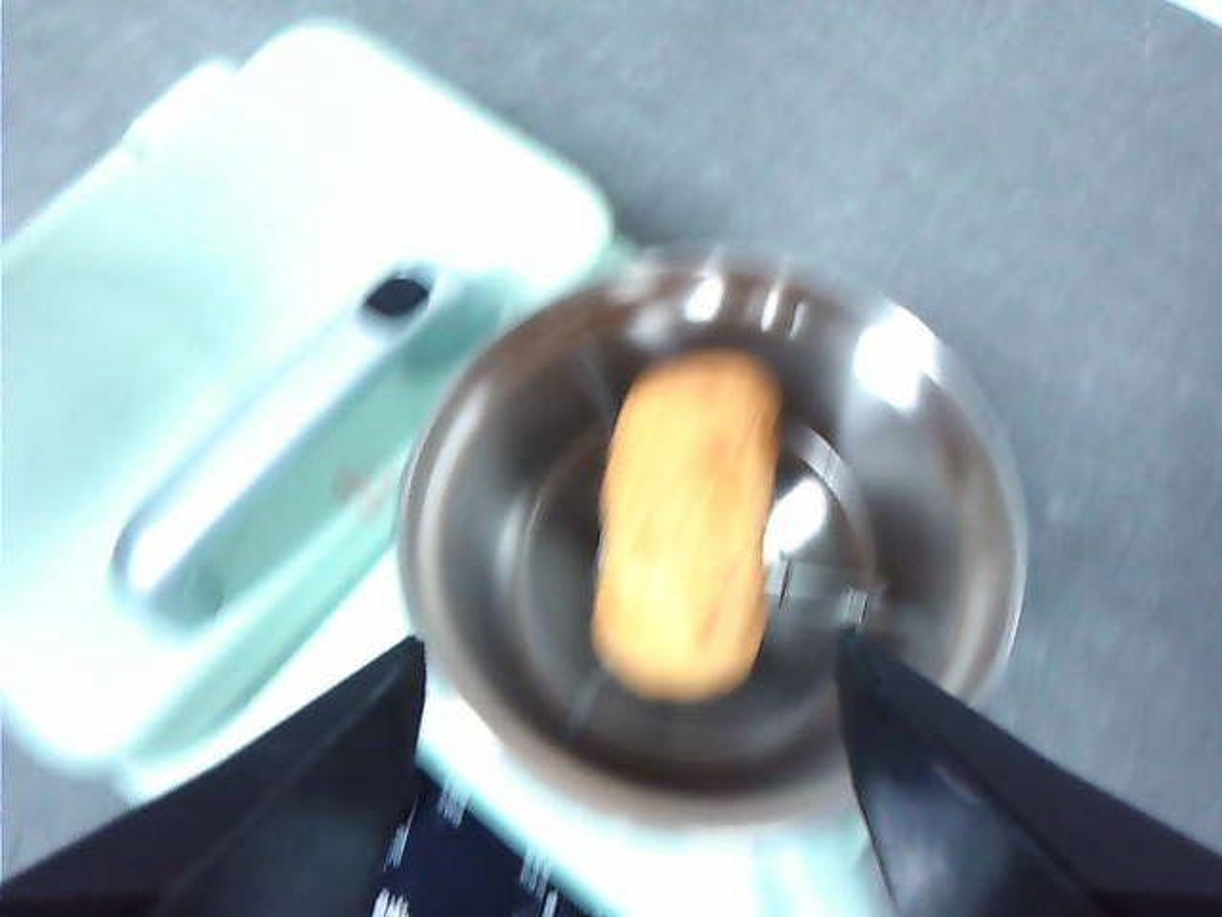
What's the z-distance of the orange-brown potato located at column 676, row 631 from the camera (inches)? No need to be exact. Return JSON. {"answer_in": 9}
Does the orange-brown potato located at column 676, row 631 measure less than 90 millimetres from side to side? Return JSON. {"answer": true}
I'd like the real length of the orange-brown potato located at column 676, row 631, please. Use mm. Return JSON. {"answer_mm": 96}
